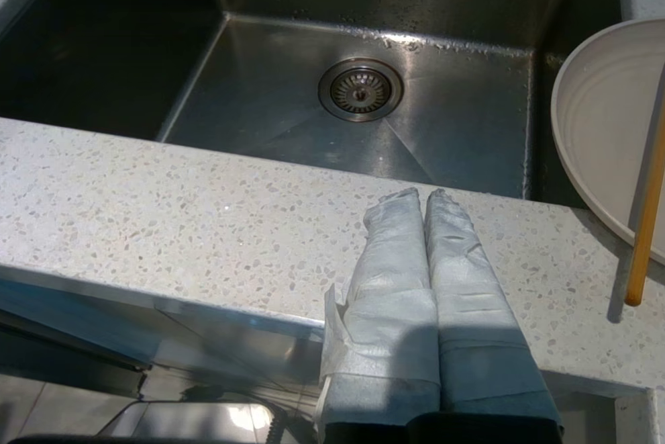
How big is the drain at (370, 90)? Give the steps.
Actual size ≈ 11.7 cm
Edges: (318, 90), (402, 90)
Apparent size = 402 - 318 = 84 px
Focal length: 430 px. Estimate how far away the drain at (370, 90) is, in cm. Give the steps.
Depth = focal length × actual size / apparent size = 430 × 11.7 / 84 = 59.9 cm
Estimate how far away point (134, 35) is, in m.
0.497
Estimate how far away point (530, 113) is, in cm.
55.6
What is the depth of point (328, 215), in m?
0.261
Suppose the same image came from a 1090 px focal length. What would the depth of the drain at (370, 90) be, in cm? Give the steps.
Depth = focal length × actual size / apparent size = 1090 × 11.7 / 84 = 151.8 cm
